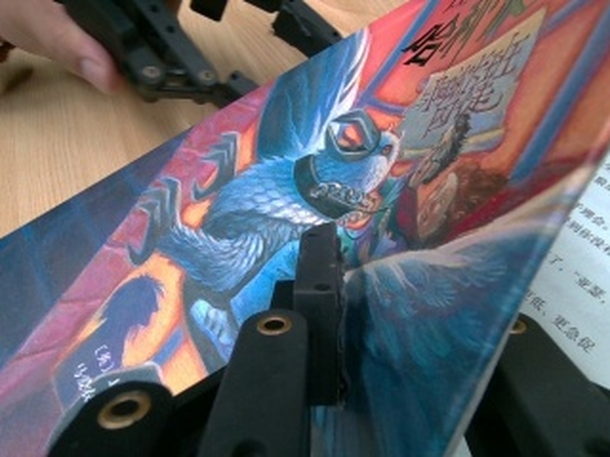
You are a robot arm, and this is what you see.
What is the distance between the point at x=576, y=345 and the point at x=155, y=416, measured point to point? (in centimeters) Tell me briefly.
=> Approximately 14.8 cm.
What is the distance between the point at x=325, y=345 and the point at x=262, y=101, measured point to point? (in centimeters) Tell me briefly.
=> Approximately 12.3 cm.
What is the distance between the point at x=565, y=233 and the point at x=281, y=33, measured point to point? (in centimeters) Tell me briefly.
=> Approximately 17.4 cm.
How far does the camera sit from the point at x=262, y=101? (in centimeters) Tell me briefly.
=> 17.5 cm.
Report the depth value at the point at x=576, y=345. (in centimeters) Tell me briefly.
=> 14.4 cm, roughly.
